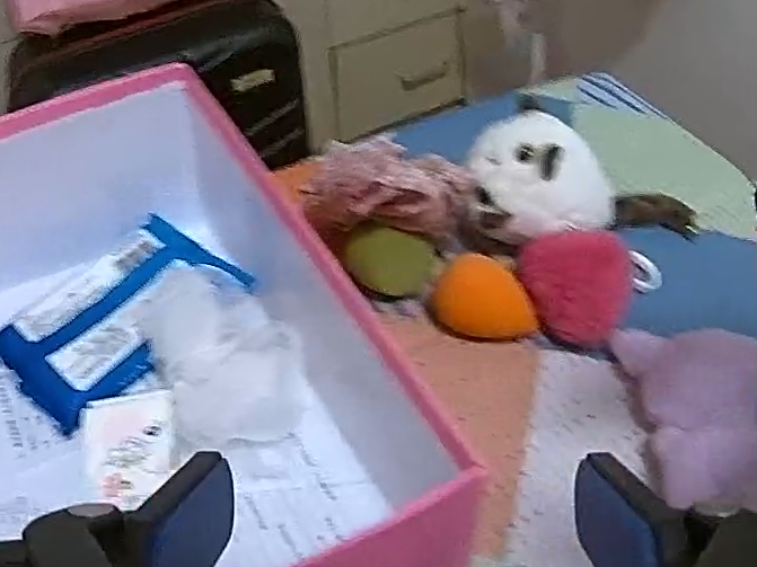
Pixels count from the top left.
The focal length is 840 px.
(1) On the screen, to get to the small tissue packet, which vertical direction does the blue wipes pack need to take?
Solution: down
(2) Is the orange ball seen at (483, 306) over 11 centimetres wide? (Y/N)
Solution: N
(3) As the camera sees it, how much left or right, up or down, and forward or back does the white fluffy wad seen at (235, 362) need to travel to get to the lilac plush toy seen at (709, 396)?
Solution: 21.1 centimetres to the right, 1.7 centimetres down, 0.3 centimetres back
(4) Which horizontal direction in the frame leads the small tissue packet to the lilac plush toy?
Solution: right
